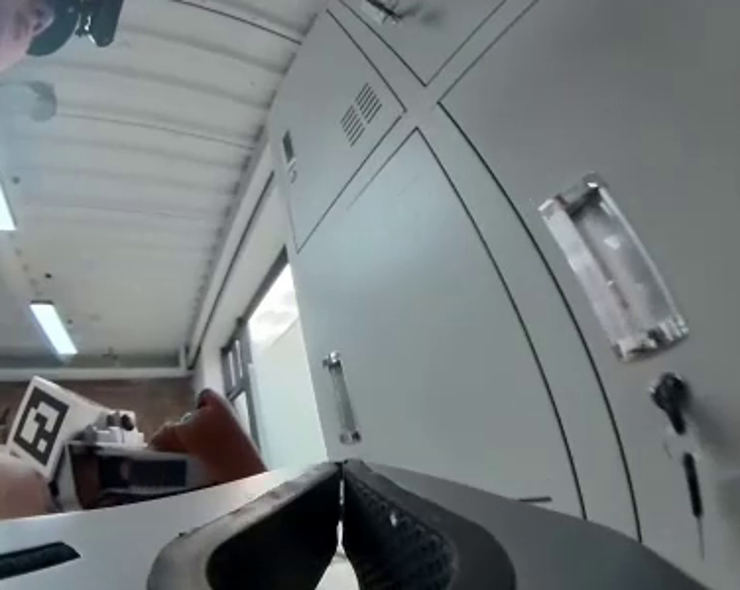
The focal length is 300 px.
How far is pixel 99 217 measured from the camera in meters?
1.627

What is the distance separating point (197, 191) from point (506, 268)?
224.6cm

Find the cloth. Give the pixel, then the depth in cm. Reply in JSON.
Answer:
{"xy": [213, 429], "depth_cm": 17.9}

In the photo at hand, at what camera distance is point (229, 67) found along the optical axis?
50.61 inches

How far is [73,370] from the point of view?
2744 mm

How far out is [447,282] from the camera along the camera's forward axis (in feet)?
0.773

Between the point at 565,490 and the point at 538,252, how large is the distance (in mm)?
149

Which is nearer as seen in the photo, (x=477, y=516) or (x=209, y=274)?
(x=477, y=516)

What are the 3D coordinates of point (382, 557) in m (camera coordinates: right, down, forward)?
(0.006, 0.079, 0.072)

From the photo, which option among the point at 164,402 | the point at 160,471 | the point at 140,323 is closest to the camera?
the point at 160,471

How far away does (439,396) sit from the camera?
230 mm

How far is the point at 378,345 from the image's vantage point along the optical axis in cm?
29.1

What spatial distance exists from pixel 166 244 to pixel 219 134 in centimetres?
110.7

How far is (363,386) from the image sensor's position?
0.997ft

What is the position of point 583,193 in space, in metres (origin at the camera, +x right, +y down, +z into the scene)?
(0.130, -0.062, 0.161)

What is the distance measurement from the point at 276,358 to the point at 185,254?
1241 mm

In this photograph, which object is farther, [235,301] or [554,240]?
[235,301]

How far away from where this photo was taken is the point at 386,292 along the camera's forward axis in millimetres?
289
